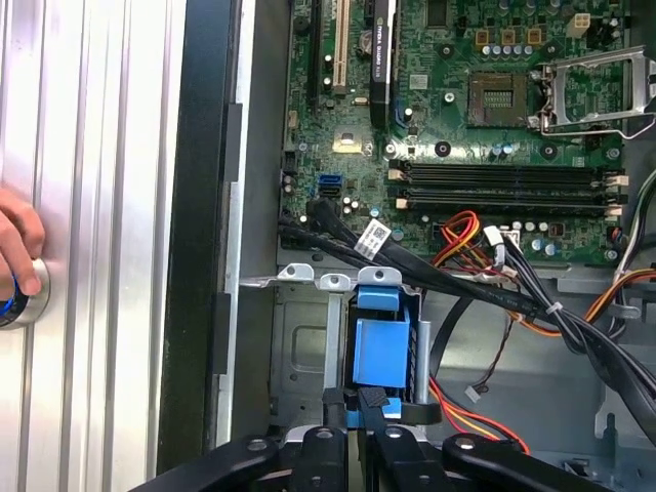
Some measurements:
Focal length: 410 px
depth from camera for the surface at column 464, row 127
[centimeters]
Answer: About 30.1 centimeters.
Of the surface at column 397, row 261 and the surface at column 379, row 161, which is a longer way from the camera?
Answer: The surface at column 379, row 161 is more distant.
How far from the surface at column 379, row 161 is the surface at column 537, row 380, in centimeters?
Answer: 20.3 centimeters
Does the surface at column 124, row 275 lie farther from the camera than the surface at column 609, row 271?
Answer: Yes
